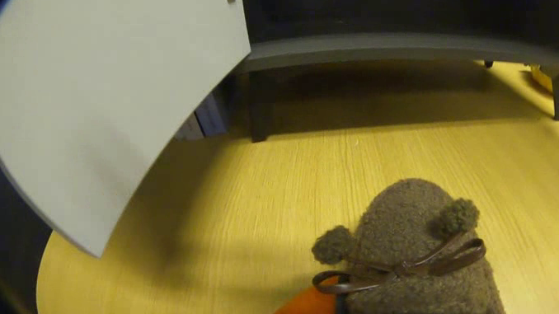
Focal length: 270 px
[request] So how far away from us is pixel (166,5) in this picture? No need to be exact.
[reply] Approx. 13 centimetres.
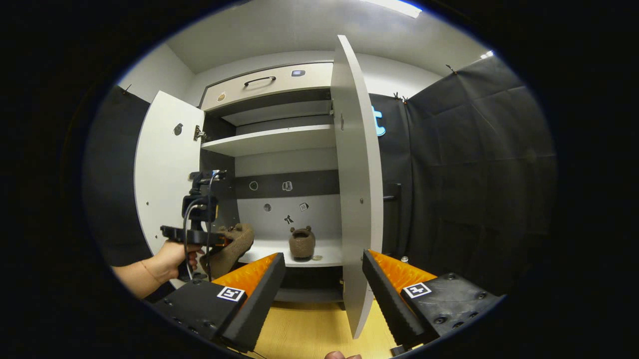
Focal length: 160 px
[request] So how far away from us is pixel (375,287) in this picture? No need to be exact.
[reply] Approx. 9 centimetres.
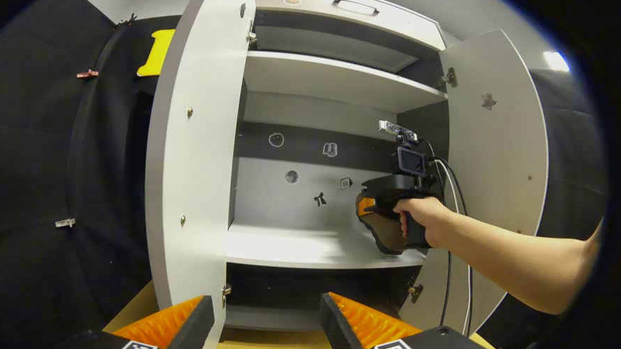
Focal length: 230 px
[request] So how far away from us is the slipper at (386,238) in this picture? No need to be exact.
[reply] Approx. 42 centimetres.
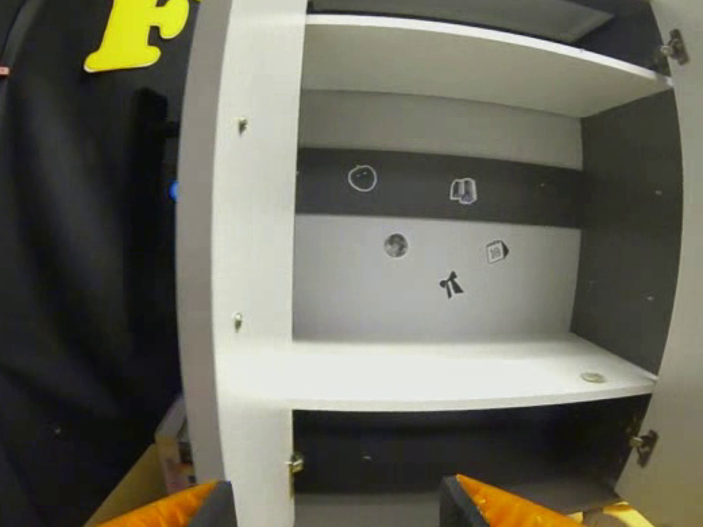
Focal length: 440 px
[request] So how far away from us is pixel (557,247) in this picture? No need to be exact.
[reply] Approx. 70 centimetres.
